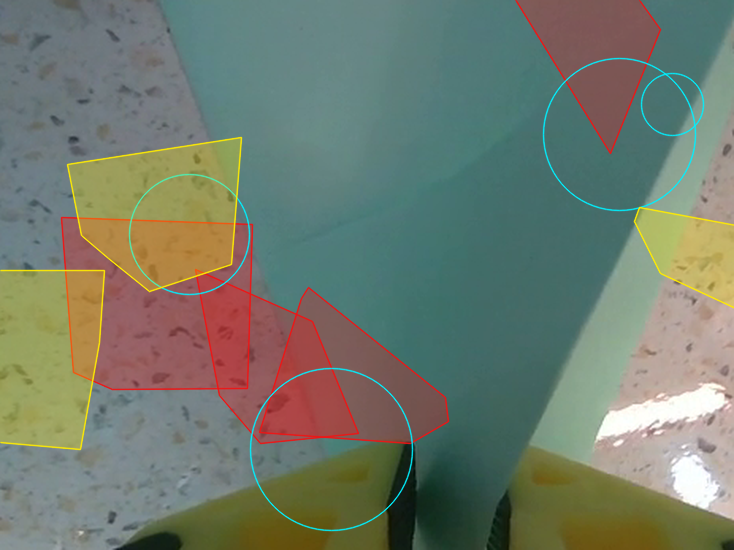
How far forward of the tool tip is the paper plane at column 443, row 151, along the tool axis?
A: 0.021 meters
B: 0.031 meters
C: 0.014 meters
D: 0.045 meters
D
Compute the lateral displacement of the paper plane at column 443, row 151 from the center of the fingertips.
Left: 0.002 meters
